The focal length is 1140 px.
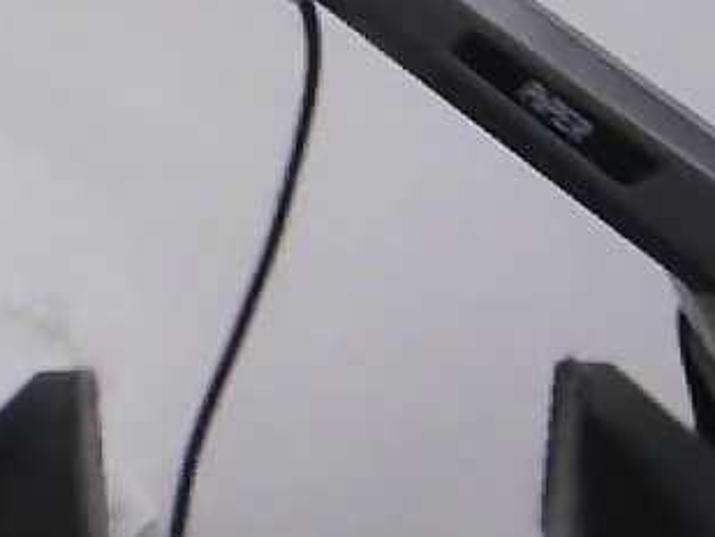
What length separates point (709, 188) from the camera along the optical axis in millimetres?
378

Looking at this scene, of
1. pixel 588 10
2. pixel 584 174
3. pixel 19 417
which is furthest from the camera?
pixel 588 10

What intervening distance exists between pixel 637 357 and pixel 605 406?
61.3 centimetres

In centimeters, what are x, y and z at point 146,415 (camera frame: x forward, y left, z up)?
(78.1, 14.2, -9.8)

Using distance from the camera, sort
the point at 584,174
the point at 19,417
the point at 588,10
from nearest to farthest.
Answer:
the point at 19,417, the point at 584,174, the point at 588,10

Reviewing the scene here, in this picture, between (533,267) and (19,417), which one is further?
(533,267)

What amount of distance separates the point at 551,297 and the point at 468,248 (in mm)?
57

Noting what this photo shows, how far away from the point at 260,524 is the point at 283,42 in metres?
0.316

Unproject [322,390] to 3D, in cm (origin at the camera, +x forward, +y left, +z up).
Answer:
(74.9, 2.3, -7.7)

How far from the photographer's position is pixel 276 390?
75.5cm

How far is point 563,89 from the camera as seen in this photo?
1.197 ft

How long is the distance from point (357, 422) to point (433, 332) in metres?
0.079

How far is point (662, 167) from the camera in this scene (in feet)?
1.235

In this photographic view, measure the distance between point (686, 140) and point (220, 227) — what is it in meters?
0.414

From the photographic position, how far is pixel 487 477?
740mm

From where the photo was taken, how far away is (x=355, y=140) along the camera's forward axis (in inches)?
27.94

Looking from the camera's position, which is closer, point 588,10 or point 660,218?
point 660,218

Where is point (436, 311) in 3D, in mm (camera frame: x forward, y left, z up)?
(723, -49, -26)

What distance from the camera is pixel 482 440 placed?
73.5 cm

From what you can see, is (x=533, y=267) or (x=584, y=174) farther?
(x=533, y=267)

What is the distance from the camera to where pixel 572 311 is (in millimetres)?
703

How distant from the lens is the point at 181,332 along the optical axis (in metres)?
0.763

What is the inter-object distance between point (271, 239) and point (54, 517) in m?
0.625
